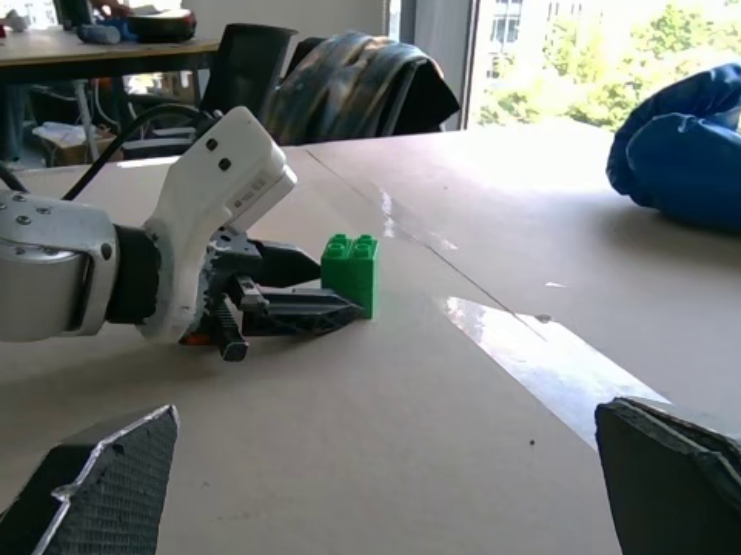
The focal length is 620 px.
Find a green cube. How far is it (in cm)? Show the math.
Location: (348, 272)
Edge pixels: (322, 273), (377, 277)
Span in pixels = sqrt((377 - 322)^2 + (277 - 273)^2) = 55 px
Actual span ≈ 3.2 cm
Distance from the camera = focal length * actual span / span in pixels = 620 * 3.2 / 55 = 36.1 cm
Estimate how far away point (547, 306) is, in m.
0.373
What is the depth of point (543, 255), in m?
0.442
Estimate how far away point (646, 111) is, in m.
0.498
